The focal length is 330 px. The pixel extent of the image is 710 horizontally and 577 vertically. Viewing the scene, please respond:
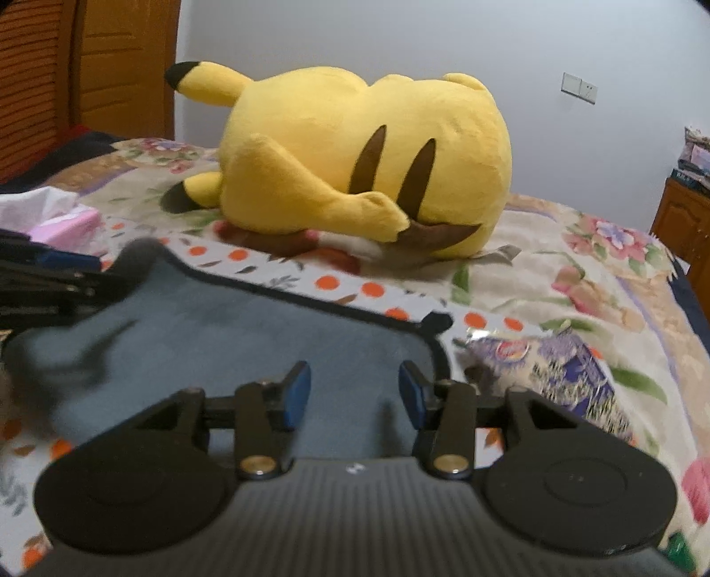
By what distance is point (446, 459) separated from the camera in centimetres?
5.8

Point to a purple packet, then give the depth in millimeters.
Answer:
(559, 377), 186 millimeters

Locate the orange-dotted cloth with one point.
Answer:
(373, 290)

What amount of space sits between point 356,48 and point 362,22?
129 mm

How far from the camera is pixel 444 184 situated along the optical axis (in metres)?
0.324

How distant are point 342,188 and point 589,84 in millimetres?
1383

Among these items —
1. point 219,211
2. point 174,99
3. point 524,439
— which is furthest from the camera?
point 174,99

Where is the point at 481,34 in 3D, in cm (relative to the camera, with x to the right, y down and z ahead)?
(50.9, -105.7, 96.9)

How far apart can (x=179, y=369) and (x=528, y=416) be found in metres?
0.190

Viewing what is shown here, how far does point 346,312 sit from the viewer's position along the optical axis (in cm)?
26.0

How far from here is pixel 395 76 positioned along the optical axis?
14.89 inches

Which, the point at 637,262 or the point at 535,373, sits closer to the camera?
the point at 535,373

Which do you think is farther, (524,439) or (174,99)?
(174,99)

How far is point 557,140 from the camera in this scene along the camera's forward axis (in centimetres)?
111.4

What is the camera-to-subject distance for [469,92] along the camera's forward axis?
32.7cm

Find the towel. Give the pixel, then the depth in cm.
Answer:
[249,337], 21.7 cm

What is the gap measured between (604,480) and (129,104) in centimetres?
185.8

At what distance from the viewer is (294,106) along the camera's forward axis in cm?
33.7

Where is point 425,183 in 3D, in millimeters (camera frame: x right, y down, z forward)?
(71, -113, 327)

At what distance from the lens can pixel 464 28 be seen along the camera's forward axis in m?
0.975
